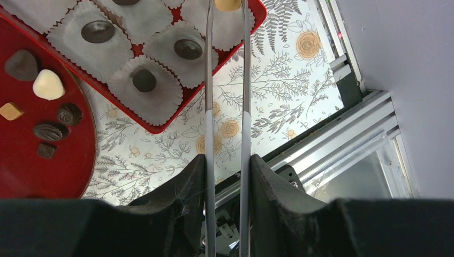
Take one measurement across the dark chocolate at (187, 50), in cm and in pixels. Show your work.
True size ≈ 2.4 cm
Opposite edges: (186, 59), (189, 40)
Size in the image = √((189 - 186)² + (59 - 40)²) = 19 px
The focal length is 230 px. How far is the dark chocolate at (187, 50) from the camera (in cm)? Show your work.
Depth = focal length × true size / size in the image = 230 × 2.4 / 19 = 29.1 cm
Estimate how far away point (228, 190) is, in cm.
38.5
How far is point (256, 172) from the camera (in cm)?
11.3
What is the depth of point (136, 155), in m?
0.335
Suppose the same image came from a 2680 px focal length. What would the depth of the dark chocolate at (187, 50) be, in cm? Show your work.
Depth = focal length × true size / size in the image = 2680 × 2.4 / 19 = 338.5 cm
